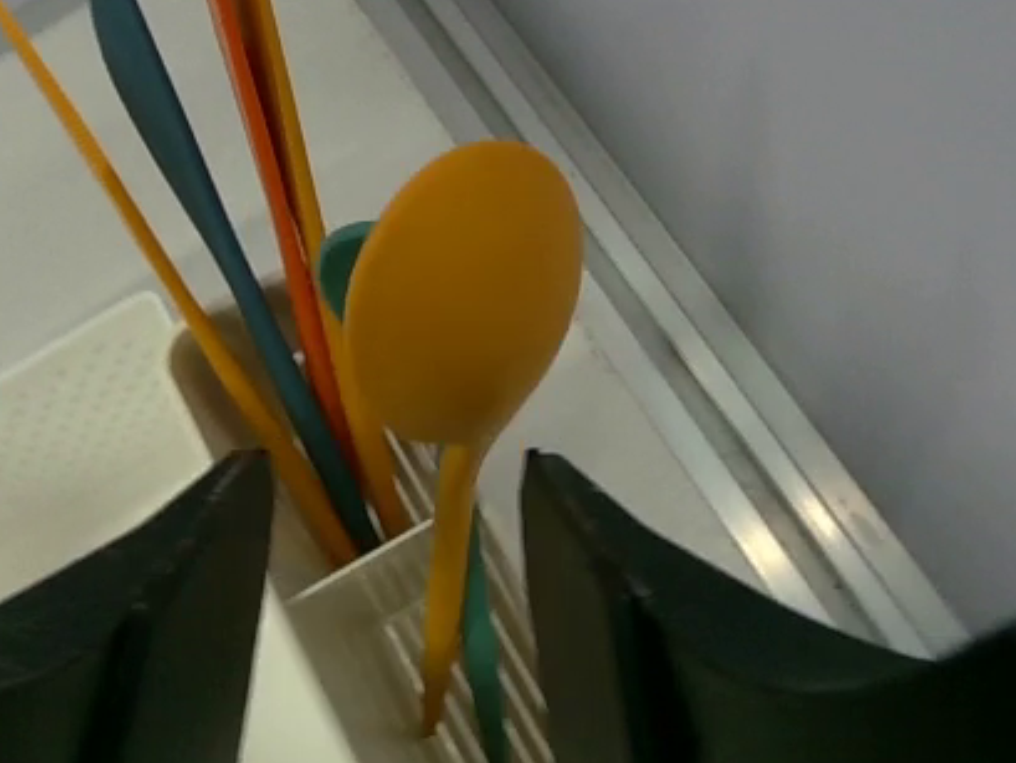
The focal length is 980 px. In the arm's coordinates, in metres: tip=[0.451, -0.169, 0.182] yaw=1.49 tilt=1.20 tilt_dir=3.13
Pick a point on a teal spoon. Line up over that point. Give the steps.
Teal spoon: at (480, 677)
Spot straight below the gripper: (426, 508)
Error right in the picture ≈ 0.006 m
Error up in the picture ≈ -0.030 m
Picture right, in the arm's axes = (cos(yaw), sin(yaw)) = (cos(1.49), sin(1.49)) = (0.081, 0.997)
Picture up, in the arm's axes = (-sin(yaw), cos(yaw)) = (-0.997, 0.081)
Move = error right × picture right + error up × picture up = 0.006 × (0.081, 0.997) + (-0.030) × (-0.997, 0.081) = (0.030, 0.004) m
Target = tip + move = (0.451, -0.169) + (0.030, 0.004) = (0.481, -0.165) m
Distance to move = √(0.030² + 0.004²) = 0.030 m
Lined up before the move (within 0.02 m)? 0.030 ≥ 0.02, so no
